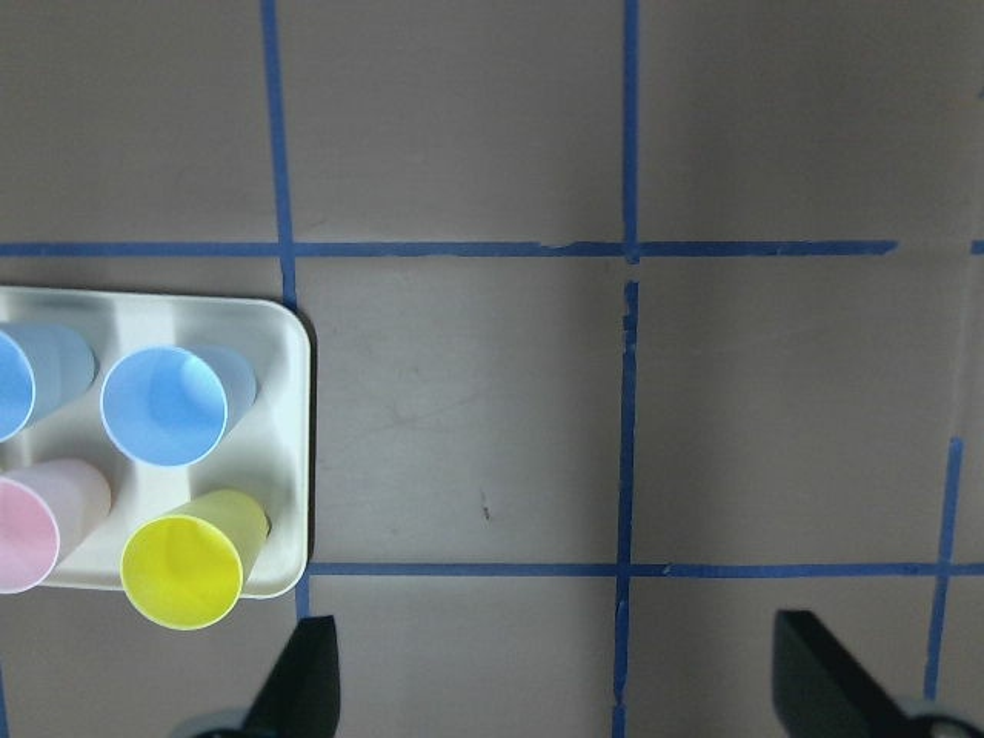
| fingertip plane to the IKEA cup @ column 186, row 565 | 0.323 m. |
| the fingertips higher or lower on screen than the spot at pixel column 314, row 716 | Higher. |
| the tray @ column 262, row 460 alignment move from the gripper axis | Left by 0.186 m / down by 0.048 m. |
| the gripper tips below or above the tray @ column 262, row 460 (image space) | Below. |
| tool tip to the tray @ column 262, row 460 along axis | 0.355 m. |
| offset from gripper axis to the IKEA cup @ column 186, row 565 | Left by 0.230 m / down by 0.114 m. |
